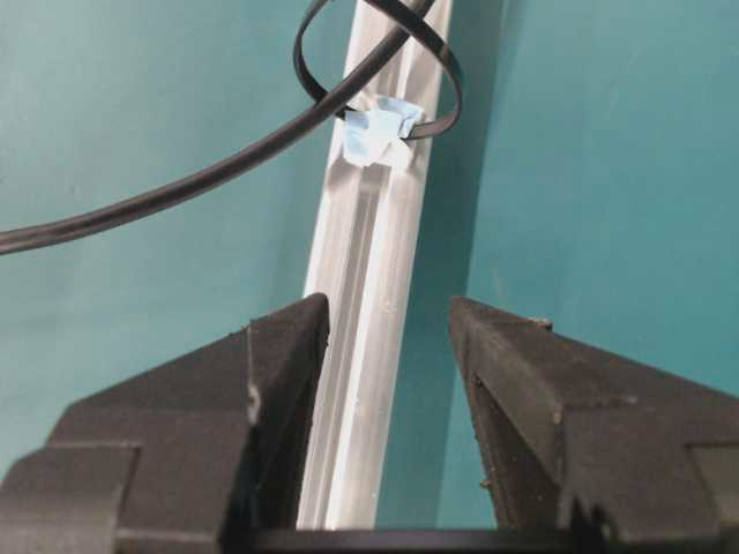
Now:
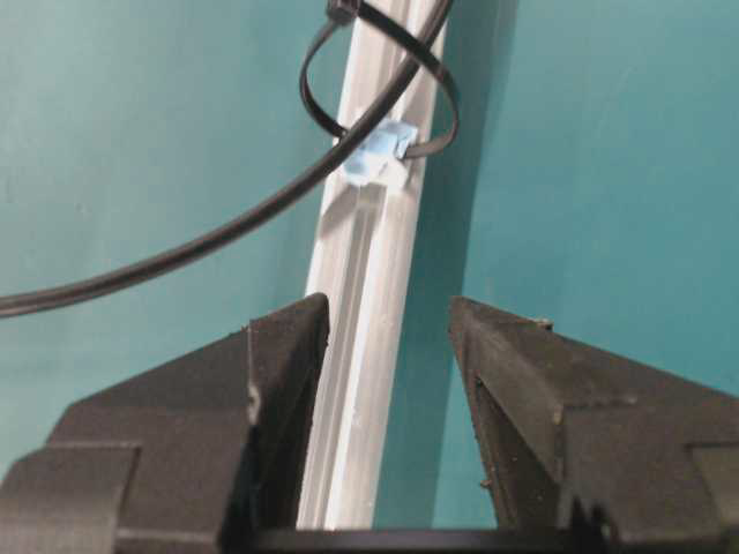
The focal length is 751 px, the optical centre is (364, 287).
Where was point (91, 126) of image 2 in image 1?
[85, 106]
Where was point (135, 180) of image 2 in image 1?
[131, 162]
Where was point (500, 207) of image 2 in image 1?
[507, 191]
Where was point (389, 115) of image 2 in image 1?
[394, 94]
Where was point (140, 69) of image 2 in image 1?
[136, 48]
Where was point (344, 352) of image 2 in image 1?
[346, 339]
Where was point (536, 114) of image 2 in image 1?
[544, 97]
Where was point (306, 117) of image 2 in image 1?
[307, 98]
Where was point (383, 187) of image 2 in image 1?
[387, 168]
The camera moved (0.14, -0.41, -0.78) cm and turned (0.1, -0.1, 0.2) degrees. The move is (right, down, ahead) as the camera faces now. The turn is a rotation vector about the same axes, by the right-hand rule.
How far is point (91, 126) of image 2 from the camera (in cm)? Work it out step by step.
Same point in image 1: (85, 106)
Lens distortion: small
With the camera's turn undone = (85, 106) rotated by (-0.1, 0.1, -0.2) degrees = (86, 108)
Shift in y = 108 - 126 = -18 px
Pixels from centre = 108 - 287 = -179 px
Depth = (focal length × move down - pixels from centre × move ahead) / shift = (751 × (-0.41) - (-179) × (-0.78)) / (-18) = (-307.91 - 139.62) / (-18) = -447.53 / (-18) = 24.9 cm
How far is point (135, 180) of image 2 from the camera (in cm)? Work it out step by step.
Same point in image 1: (131, 162)
Lens distortion: small
With the camera's turn undone = (131, 162) rotated by (-0.1, 0.1, -0.2) degrees = (132, 164)
Shift in y = 164 - 180 = -16 px
Pixels from centre = 164 - 287 = -123 px
Depth = (focal length × move down - pixels from centre × move ahead) / shift = (751 × (-0.41) - (-123) × (-0.78)) / (-16) = (-307.91 - 95.94) / (-16) = -403.85 / (-16) = 25.2 cm
